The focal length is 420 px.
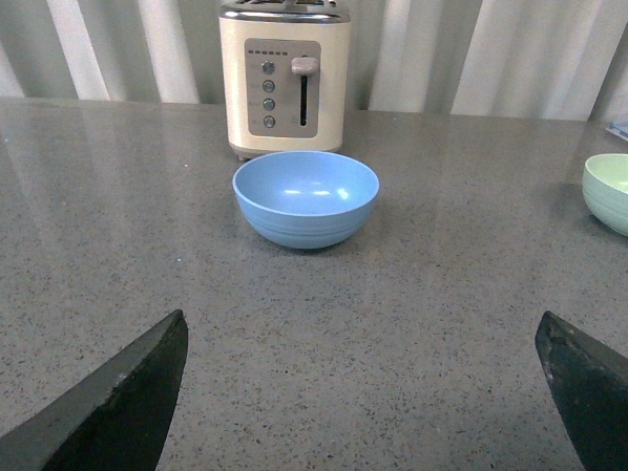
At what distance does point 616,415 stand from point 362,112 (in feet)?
2.49

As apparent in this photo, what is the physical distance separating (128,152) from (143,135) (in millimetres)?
72

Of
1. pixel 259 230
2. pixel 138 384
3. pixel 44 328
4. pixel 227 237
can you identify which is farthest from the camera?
pixel 227 237

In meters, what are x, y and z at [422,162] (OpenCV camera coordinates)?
(0.152, -0.103, 0.586)

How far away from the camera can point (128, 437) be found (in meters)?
0.07

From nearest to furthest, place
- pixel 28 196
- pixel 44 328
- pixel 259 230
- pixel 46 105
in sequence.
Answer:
pixel 44 328 < pixel 259 230 < pixel 28 196 < pixel 46 105

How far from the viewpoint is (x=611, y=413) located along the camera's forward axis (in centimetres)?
7.7

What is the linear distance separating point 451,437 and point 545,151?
556mm

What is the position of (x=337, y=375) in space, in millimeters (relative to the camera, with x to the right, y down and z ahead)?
(15, 89, 267)

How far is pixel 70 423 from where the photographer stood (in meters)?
0.06

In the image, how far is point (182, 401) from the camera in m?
0.25

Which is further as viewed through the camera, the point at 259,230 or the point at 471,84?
the point at 471,84

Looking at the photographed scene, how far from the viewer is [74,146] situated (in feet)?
1.97

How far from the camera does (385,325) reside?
0.31 m

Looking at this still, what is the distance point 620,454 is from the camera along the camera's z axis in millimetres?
76

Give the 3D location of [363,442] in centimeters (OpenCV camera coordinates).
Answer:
(2.8, 11.4, 22.9)

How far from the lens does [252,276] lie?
0.35 m

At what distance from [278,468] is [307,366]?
0.224 feet

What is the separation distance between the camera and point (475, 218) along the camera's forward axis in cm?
44.9

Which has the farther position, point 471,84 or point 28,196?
point 471,84

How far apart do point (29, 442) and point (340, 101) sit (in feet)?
1.62

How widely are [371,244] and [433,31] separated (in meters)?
0.48

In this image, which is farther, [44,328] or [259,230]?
[259,230]
